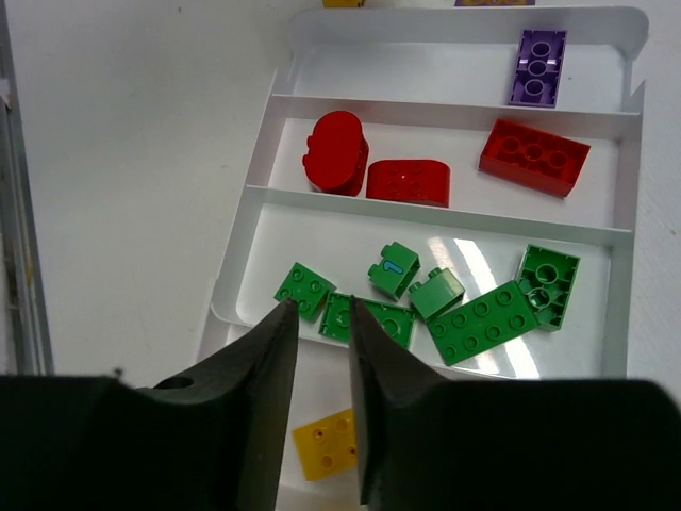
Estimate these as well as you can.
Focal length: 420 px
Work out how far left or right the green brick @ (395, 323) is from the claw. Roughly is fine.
Roughly 43 millimetres right.
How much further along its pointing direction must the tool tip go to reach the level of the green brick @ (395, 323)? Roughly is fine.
Roughly 66 millimetres ahead of the tips.
